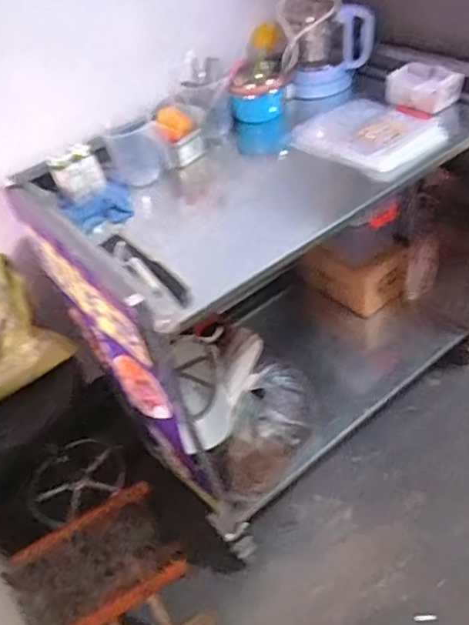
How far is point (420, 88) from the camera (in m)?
1.313
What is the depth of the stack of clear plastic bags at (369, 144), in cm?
132.7
